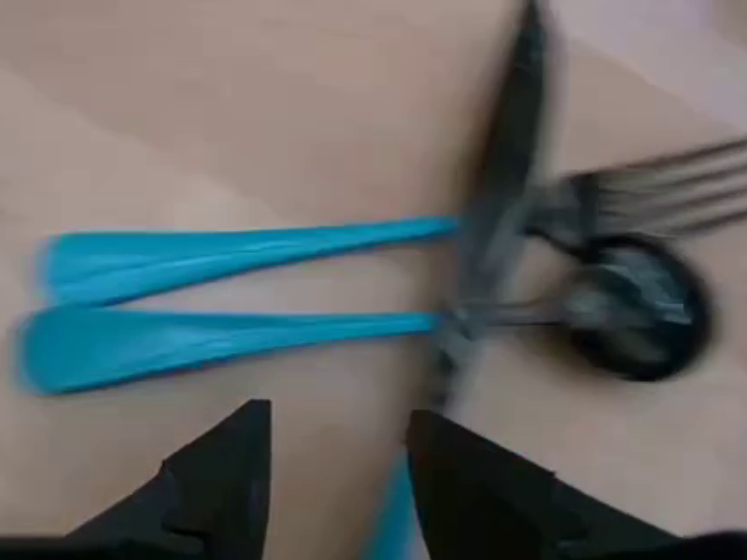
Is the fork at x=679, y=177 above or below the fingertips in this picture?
Above.
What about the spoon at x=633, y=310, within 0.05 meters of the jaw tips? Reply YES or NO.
NO.
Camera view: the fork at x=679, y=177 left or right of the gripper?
Right.
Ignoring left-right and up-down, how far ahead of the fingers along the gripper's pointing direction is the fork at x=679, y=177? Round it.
Roughly 0.08 meters.
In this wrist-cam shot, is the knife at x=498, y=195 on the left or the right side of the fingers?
Right.
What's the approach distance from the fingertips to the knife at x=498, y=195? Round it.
Roughly 0.06 meters.
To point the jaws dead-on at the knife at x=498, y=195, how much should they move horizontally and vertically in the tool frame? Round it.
Right 0.05 meters and up 0.03 meters.
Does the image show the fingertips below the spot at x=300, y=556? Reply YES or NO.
NO.
